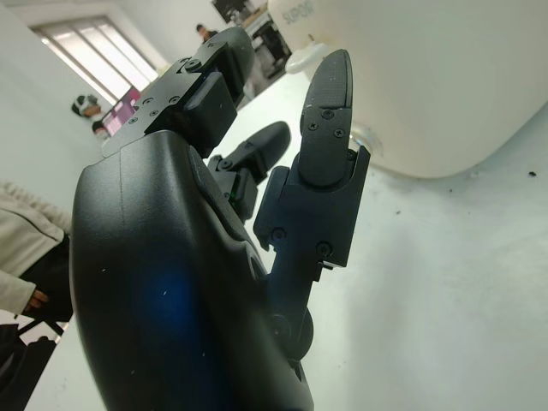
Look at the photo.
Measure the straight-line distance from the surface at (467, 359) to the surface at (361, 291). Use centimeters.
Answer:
6.0cm
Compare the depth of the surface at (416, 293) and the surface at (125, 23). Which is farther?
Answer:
the surface at (125, 23)
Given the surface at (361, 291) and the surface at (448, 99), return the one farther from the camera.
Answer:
the surface at (361, 291)
